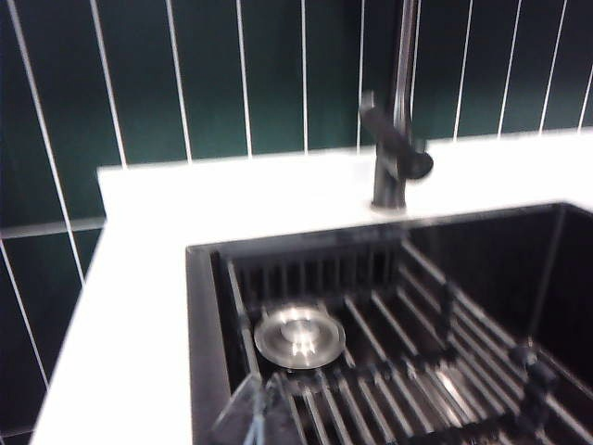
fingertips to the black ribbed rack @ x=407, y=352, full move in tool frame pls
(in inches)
right: 4.3 / down: 9.2 / forward: 9.4
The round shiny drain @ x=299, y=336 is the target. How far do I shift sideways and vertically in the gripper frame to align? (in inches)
right: 0.1 / down: 8.0
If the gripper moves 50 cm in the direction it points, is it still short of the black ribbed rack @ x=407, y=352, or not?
No.
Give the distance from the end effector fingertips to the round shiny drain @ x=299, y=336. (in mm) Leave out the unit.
306
